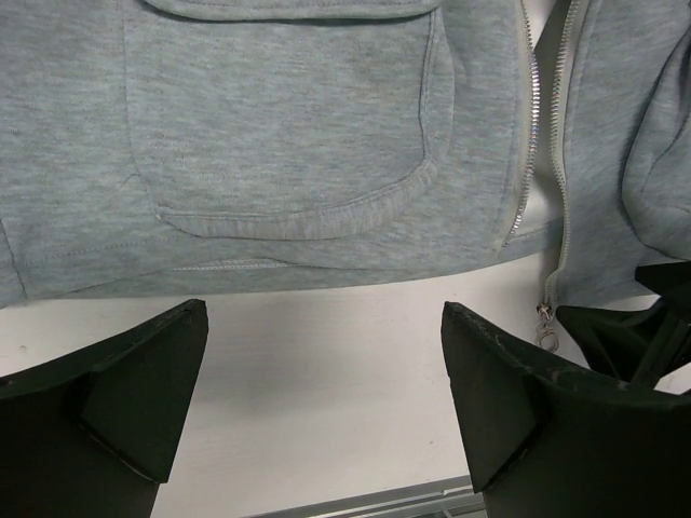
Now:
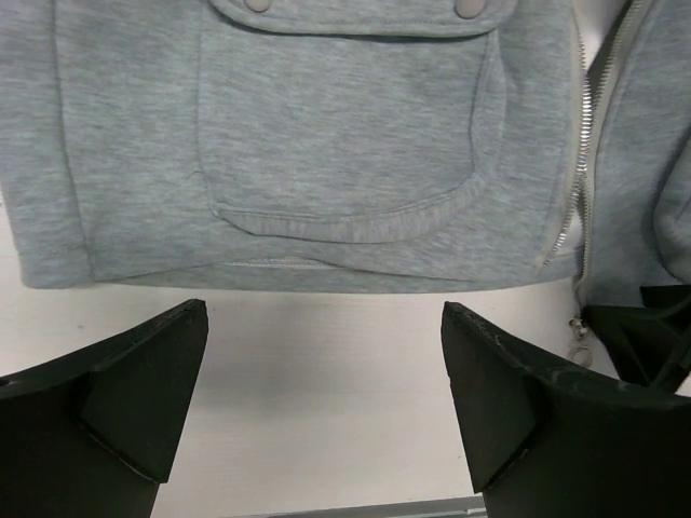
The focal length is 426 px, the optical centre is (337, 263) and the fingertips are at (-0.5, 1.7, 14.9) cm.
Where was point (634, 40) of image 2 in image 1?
[584, 21]
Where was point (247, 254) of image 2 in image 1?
[197, 257]
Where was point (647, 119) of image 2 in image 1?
[607, 101]
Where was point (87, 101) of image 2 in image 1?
[1, 106]
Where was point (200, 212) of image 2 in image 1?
[141, 217]
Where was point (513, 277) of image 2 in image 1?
[473, 262]
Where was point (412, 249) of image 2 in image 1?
[367, 242]
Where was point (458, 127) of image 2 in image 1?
[407, 112]
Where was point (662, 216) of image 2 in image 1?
[629, 191]
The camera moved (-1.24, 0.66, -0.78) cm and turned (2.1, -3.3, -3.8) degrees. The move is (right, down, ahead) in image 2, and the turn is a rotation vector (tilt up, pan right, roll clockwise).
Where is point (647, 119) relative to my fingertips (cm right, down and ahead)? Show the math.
Same point in image 1: (607, 101)
Lens distortion: too large to triangulate
Depth ≈ 27.0 cm
Right of the camera ≈ 20.0 cm
Down from the camera ≈ -9.3 cm
From the fingertips = (right, down, depth) - fingertips = (20.0, -9.3, 27.0) - (-0.5, 1.7, 14.9) = (20.5, -11.0, 12.1) cm
Between the fingers? no
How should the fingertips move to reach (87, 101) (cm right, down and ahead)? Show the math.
Same point in image 1: (1, 106)
Lens distortion: small
Without the rotation = (1, 106) rotated by (-2.1, 3.3, 3.8) degrees = (53, 110)
Disparity in x = 53 - 87 = -34 px
Pixels from centre = 53 - 337 = -284 px
Depth = (focal length * move right - pixels from centre * move ahead) / disparity = (426 * (-1.24) - (-284) * (-0.78)) / (-34) = (-528.24 - 221.52) / (-34) = -749.76 / (-34) = 22.1 cm
Right of the camera ≈ -13.1 cm
Down from the camera ≈ -8.5 cm
From the fingertips = (right, down, depth) - fingertips = (-13.1, -8.5, 22.1) - (-0.5, 1.7, 14.9) = (-12.6, -10.2, 7.2) cm
Between the fingers? no
